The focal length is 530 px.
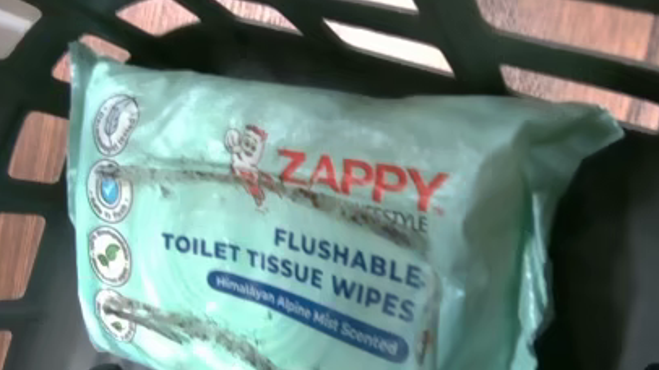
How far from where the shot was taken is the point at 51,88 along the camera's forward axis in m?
0.143

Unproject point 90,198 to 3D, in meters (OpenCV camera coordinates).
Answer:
(-0.056, 0.003, 0.131)

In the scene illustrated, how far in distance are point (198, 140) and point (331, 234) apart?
0.121 feet

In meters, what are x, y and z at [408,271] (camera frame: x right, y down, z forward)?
(0.014, 0.015, 0.092)

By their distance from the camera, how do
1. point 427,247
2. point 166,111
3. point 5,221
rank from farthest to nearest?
point 5,221, point 166,111, point 427,247

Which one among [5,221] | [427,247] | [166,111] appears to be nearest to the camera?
[427,247]

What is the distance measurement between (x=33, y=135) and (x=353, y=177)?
0.319 ft

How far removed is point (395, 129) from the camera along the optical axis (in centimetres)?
9.6

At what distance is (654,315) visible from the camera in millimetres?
92

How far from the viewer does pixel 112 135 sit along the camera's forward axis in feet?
0.418

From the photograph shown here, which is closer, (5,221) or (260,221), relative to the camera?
(260,221)

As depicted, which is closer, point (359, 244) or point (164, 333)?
point (359, 244)

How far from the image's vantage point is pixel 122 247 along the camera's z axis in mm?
128

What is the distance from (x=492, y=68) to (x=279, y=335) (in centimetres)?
6.5

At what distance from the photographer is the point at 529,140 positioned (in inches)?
3.39

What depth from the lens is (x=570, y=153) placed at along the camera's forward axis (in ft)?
0.289

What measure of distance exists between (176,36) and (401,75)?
6.3 centimetres

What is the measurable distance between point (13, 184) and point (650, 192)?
0.153 metres

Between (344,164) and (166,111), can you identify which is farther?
(166,111)

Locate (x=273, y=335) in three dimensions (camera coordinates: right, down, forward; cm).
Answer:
(-1.1, 3.0, 10.8)

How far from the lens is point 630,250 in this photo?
0.095m

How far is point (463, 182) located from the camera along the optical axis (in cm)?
8.7

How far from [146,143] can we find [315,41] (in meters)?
0.044
